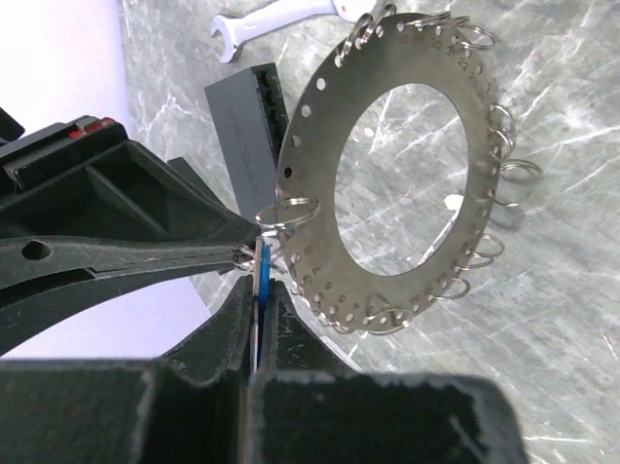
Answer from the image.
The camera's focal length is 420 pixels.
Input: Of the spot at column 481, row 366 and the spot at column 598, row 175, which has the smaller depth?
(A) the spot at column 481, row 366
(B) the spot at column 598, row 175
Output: (B)
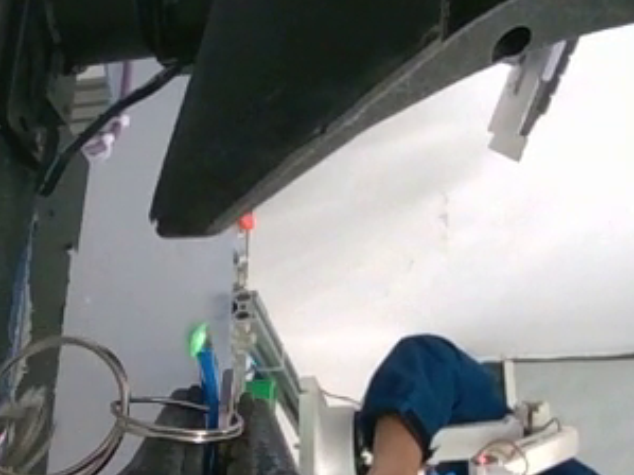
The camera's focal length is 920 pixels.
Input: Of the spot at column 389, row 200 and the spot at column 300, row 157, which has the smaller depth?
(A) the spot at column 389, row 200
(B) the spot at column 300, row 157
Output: (B)
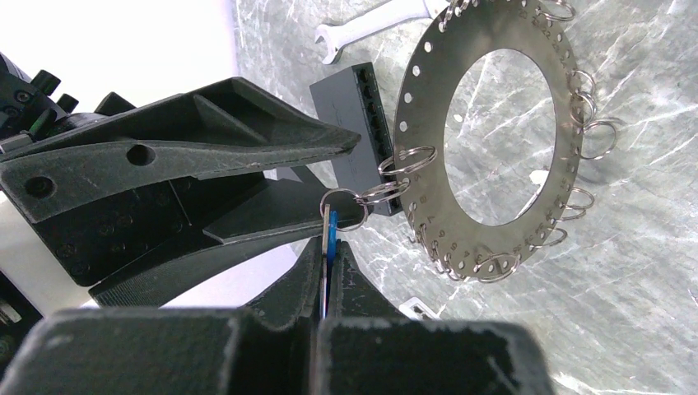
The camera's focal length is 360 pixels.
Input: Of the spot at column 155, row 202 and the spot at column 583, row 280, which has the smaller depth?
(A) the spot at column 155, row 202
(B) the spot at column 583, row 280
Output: (A)
